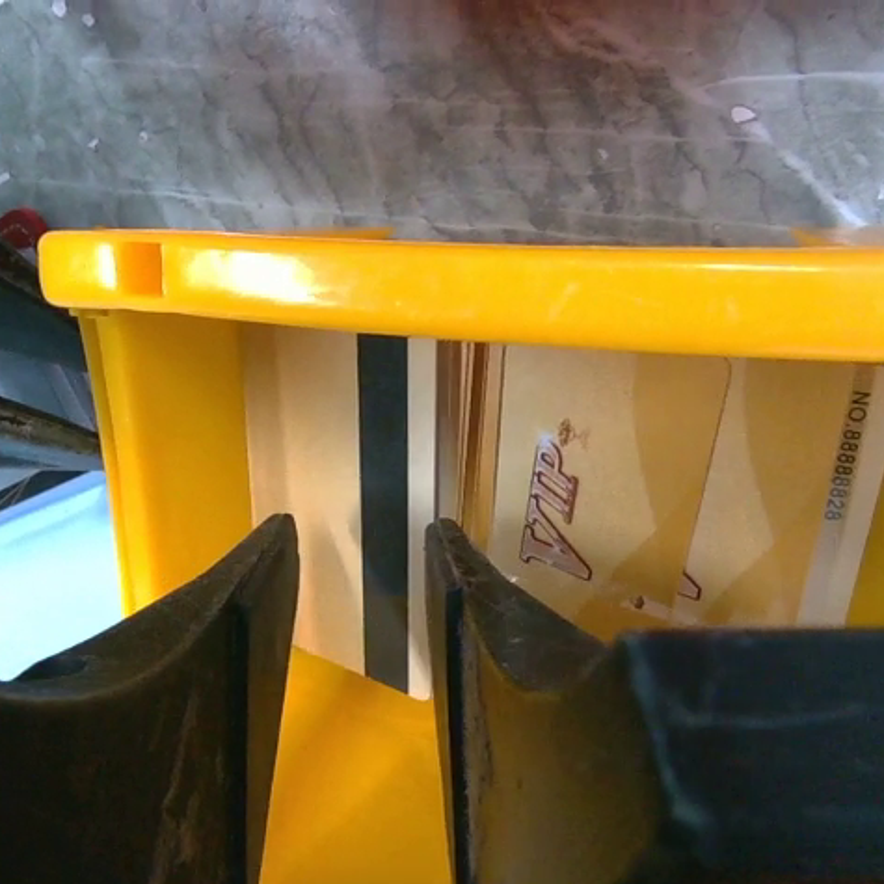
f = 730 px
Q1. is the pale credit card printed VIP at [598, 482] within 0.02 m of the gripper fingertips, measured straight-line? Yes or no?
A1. No.

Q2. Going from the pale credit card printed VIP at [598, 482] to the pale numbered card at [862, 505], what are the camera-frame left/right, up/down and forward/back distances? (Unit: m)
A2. 0.039 m right / 0.003 m down / 0.018 m back.

